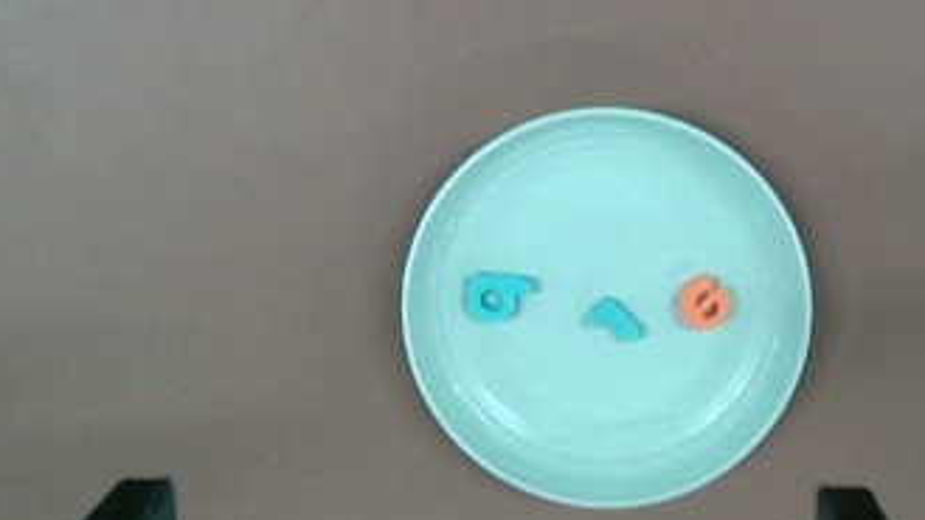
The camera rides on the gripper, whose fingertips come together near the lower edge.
fingers to the mint green plate at (605,206) forward along the gripper's axis ... 382 millimeters
the mint green plate at (605,206) left/right of gripper ... right
